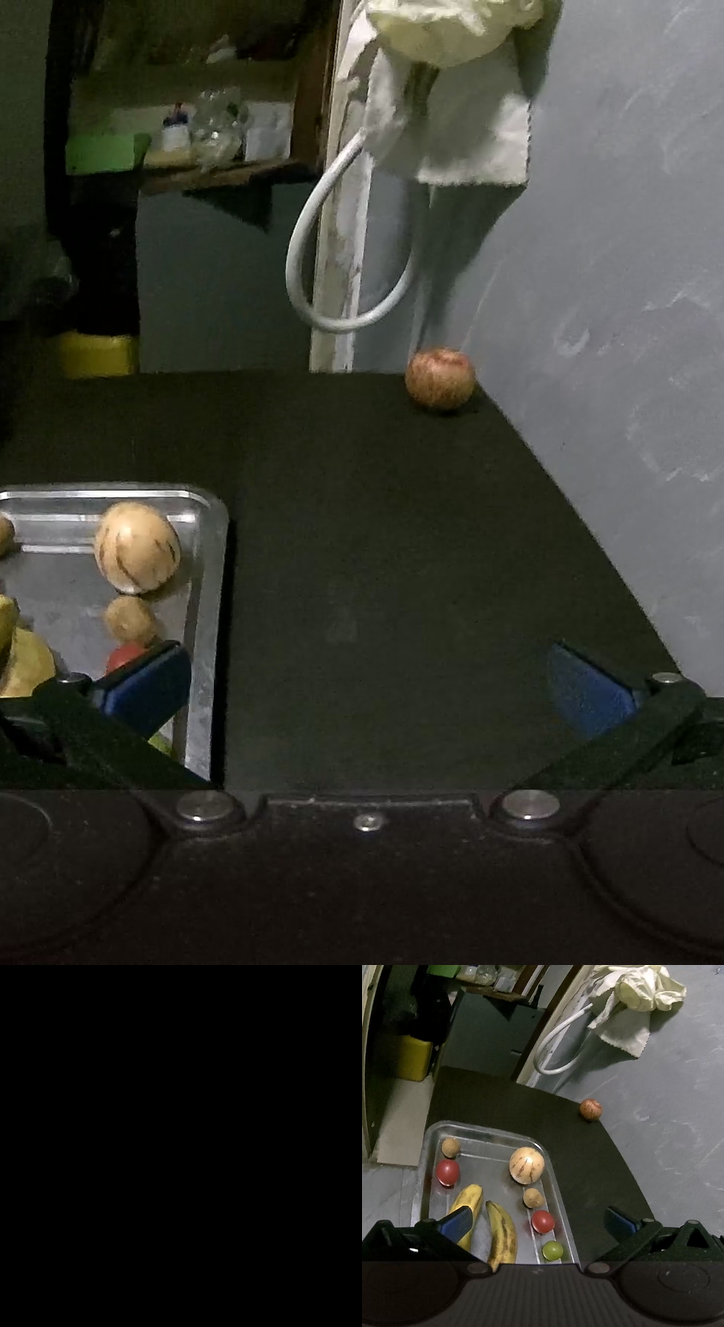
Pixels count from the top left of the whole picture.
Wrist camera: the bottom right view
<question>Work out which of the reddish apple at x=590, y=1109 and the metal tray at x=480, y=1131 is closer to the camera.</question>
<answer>the metal tray</answer>
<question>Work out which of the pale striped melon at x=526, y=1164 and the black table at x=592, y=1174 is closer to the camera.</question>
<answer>the pale striped melon</answer>
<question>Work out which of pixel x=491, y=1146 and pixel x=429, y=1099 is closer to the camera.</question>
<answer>pixel x=491, y=1146</answer>
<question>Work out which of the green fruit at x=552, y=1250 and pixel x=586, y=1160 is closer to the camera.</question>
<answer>the green fruit at x=552, y=1250</answer>
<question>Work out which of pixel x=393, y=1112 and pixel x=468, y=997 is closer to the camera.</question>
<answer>pixel x=468, y=997</answer>
